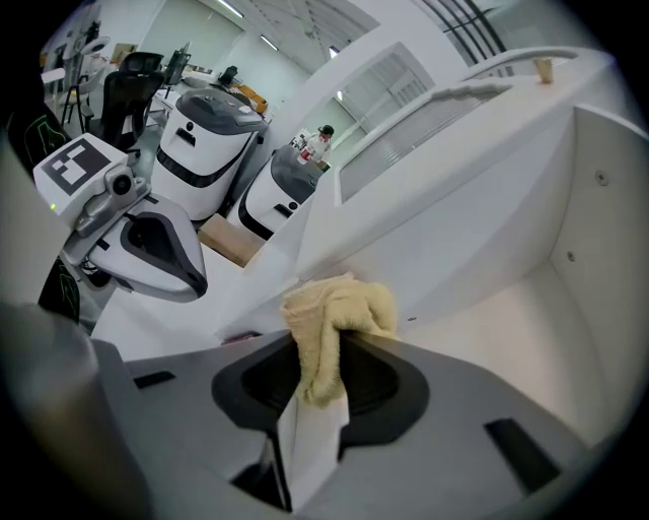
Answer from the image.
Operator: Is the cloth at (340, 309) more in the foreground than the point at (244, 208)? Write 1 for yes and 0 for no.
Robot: 1
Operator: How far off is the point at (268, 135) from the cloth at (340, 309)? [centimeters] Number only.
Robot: 151.0
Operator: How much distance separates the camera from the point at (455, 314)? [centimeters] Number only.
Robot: 21.0
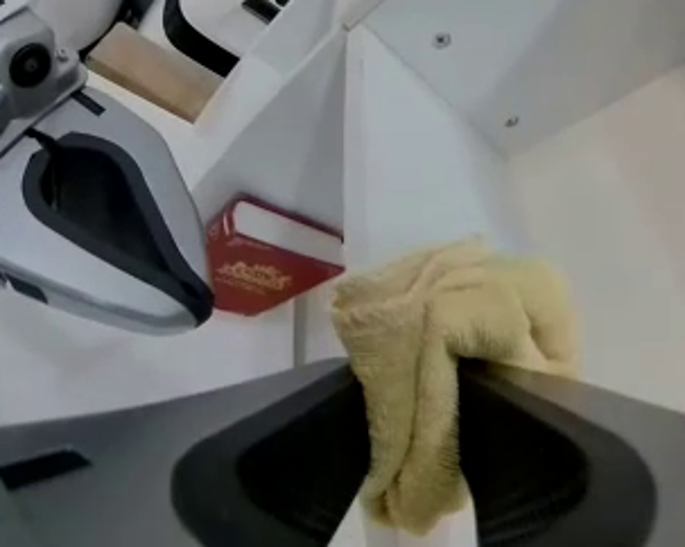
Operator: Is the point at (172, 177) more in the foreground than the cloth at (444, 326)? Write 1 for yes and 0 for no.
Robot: 0
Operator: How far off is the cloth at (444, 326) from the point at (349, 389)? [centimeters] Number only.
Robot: 3.0
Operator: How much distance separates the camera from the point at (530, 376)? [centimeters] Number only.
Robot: 8.2
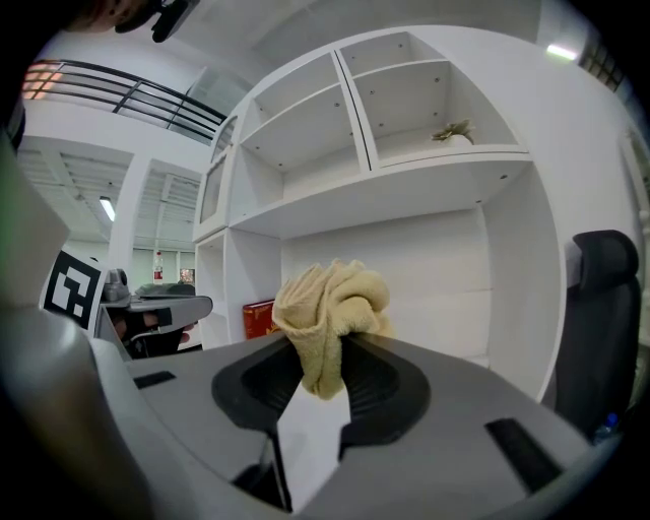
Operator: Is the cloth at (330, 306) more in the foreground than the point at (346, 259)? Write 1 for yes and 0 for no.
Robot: 1
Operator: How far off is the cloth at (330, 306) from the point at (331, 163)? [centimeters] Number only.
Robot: 58.3
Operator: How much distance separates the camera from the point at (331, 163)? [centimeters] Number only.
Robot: 52.8
